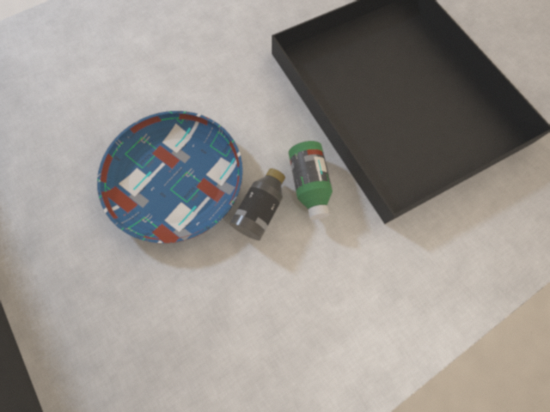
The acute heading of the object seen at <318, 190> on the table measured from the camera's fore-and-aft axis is 11°.
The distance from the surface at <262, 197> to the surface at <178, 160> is 17.3 centimeters.
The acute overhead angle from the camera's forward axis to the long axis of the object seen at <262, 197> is 26°.
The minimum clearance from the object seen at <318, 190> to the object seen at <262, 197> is 1.2 centimeters.
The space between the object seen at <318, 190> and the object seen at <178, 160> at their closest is 7.6 centimeters.
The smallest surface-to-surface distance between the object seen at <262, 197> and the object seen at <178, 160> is 1.0 centimeters.
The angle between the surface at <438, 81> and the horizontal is 0°.
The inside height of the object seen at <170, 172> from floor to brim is 2.7 centimeters.
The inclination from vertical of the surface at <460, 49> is 0°.
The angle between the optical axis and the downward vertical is 19°.
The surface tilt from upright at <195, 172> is 90°.
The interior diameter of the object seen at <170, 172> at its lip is 21.8 centimeters.
